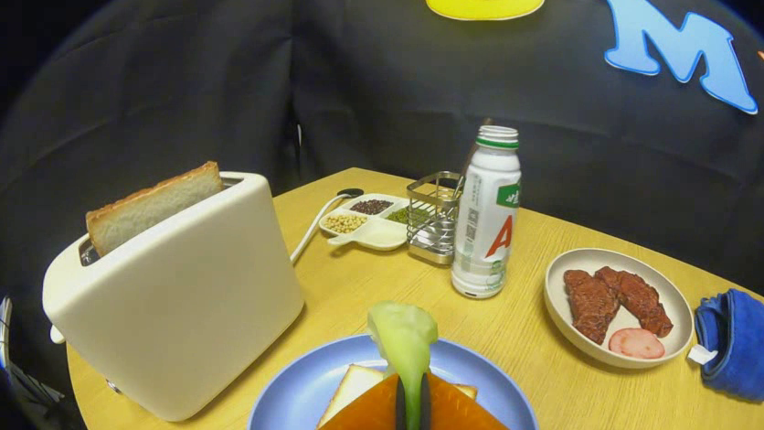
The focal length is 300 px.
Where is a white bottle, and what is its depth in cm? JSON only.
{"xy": [489, 199], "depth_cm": 26.4}
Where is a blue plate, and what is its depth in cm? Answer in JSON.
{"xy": [294, 398], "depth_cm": 20.6}
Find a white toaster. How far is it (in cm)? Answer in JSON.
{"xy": [168, 309], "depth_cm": 14.8}
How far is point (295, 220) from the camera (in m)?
0.506
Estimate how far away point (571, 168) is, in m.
0.485
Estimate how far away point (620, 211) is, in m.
0.464
